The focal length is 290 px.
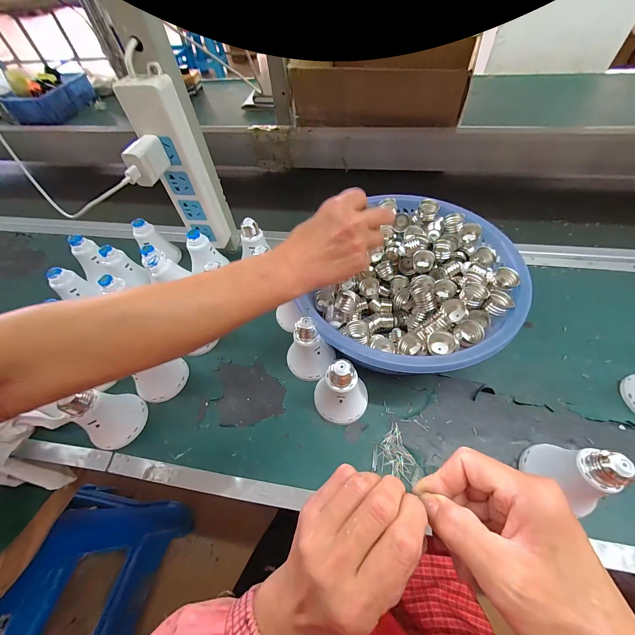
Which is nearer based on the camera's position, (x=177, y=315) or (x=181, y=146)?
(x=177, y=315)

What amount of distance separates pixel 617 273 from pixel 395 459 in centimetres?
46.2

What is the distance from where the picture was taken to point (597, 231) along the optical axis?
50.0 centimetres

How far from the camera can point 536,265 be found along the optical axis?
1.521 feet

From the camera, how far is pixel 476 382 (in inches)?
14.32

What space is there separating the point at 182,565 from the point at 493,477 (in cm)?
106.6

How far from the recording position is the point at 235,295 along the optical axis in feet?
0.753

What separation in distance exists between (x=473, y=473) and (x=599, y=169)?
760mm

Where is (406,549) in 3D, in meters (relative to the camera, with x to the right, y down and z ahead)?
(0.050, 0.131, 0.162)

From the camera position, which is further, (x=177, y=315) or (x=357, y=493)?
(x=177, y=315)

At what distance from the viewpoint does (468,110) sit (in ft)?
3.103

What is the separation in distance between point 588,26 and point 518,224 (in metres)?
2.035

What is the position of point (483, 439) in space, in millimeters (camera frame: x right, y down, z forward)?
(188, 138, 324)

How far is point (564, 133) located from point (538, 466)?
2.184 ft

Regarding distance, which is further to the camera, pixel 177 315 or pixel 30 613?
pixel 30 613

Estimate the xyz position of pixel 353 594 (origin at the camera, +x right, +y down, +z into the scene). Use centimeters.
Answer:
(2.0, 15.3, 15.8)

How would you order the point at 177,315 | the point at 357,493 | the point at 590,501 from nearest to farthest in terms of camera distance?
1. the point at 357,493
2. the point at 177,315
3. the point at 590,501

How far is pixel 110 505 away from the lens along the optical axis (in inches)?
26.91

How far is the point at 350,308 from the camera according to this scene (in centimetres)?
34.3

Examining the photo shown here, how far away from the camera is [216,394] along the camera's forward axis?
14.66 inches

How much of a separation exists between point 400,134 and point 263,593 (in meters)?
0.746

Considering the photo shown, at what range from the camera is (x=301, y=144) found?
0.633 meters

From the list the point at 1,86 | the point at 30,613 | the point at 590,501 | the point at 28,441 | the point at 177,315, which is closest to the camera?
the point at 177,315
